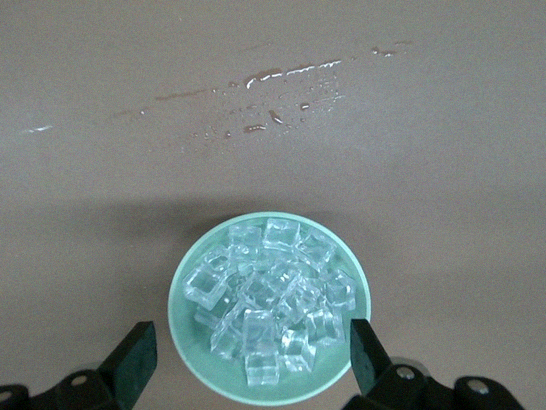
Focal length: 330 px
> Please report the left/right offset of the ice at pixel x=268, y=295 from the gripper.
Right 0.7 centimeters
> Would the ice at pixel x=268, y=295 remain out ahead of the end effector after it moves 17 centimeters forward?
No
